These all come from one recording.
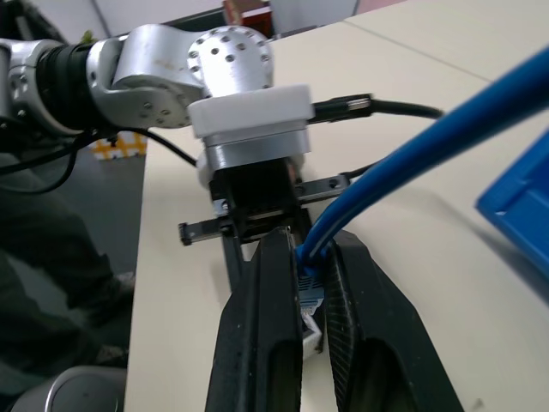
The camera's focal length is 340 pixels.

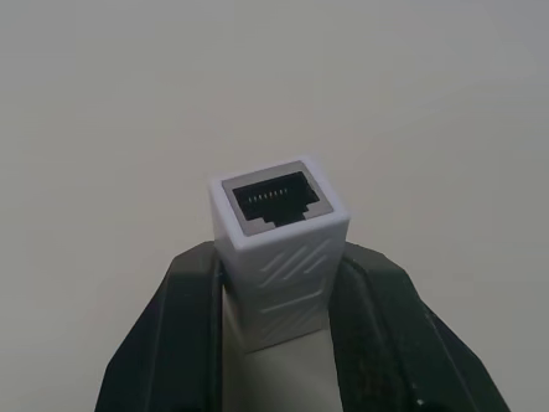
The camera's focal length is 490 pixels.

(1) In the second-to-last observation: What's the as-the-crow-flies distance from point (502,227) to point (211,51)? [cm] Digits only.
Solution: 19
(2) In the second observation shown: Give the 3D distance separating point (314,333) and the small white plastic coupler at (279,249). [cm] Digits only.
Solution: 3
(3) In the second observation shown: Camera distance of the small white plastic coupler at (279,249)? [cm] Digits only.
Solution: 8
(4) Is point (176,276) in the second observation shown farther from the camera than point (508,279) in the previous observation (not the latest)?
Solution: nope
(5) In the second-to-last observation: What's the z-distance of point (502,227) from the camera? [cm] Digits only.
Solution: 18
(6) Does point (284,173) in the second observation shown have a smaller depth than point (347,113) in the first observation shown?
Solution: yep
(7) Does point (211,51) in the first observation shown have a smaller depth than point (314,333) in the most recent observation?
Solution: nope
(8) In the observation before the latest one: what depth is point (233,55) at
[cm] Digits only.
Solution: 19
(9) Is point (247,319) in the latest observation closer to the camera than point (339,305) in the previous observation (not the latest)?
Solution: nope
